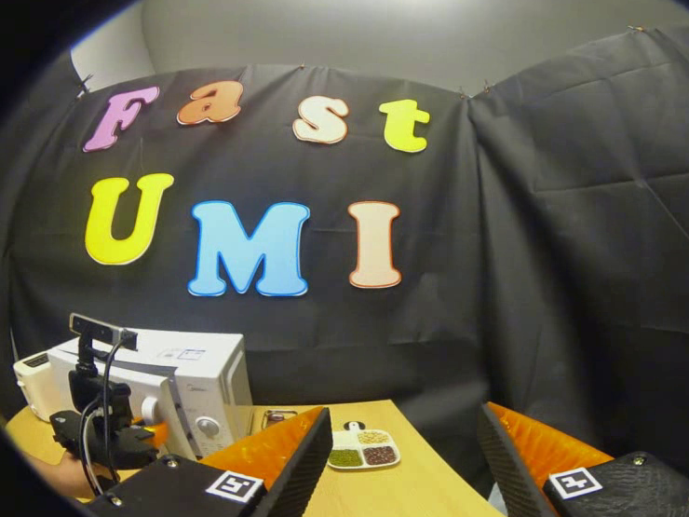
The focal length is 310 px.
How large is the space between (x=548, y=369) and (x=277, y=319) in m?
0.75

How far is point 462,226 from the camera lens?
90.0 cm

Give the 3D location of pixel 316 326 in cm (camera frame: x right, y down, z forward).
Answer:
(-8.5, 21.7, 83.1)

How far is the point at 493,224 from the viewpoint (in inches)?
31.66

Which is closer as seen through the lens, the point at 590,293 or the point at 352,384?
the point at 590,293

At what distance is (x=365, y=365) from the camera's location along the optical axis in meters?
0.83

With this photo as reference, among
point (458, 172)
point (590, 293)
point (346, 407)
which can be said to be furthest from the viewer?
point (458, 172)

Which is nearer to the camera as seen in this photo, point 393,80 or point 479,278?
point 479,278

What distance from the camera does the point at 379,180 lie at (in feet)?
3.08

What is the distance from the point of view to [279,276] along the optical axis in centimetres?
83.5

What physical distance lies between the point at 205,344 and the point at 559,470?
67.5 cm

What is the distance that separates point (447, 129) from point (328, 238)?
0.68m

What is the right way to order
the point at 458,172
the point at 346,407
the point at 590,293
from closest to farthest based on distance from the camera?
the point at 590,293 < the point at 346,407 < the point at 458,172

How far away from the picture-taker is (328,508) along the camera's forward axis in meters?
0.32

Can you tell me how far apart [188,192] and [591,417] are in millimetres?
1302

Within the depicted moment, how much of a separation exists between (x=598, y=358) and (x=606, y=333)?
76mm

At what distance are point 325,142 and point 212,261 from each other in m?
0.54

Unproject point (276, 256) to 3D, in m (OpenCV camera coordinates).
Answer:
(-0.194, -0.008, 0.842)

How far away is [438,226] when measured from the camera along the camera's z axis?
933 millimetres

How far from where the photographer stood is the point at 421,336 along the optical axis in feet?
2.87

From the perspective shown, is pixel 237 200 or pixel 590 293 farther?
pixel 237 200

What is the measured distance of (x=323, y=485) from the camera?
15.17 inches

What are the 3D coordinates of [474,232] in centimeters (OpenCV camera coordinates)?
(40.7, -10.1, 87.9)
